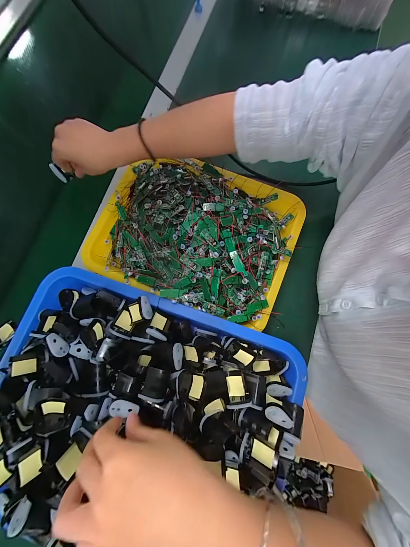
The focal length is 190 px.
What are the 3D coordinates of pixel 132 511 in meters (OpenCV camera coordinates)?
(-0.050, 0.165, 0.135)

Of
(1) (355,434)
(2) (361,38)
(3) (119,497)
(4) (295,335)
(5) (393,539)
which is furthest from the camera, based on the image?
(2) (361,38)

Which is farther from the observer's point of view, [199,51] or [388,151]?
[199,51]

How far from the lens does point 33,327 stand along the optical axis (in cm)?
30.0

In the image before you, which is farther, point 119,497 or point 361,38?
point 361,38

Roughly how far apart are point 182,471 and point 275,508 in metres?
0.094

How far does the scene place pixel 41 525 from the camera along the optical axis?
0.221m

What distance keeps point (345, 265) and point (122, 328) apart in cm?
32.7

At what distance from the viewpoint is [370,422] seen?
0.229 meters

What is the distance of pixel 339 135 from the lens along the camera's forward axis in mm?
196

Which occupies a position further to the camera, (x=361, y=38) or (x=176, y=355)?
(x=361, y=38)

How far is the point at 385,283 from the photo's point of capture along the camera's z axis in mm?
197

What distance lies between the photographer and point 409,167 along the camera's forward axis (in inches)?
6.99

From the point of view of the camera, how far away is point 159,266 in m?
0.310

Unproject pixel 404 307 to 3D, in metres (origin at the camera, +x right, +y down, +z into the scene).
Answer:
(0.185, 0.031, 0.180)

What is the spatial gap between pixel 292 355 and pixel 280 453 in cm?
11.8

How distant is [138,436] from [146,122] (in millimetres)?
373

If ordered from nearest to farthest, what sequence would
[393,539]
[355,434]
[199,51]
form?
[393,539]
[355,434]
[199,51]

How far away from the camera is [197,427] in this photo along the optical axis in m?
0.244

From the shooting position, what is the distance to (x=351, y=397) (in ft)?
0.876

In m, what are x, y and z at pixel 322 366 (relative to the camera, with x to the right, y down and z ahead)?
(0.196, 0.155, 0.325)

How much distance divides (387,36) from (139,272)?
2.656ft

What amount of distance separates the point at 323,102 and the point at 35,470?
515 millimetres
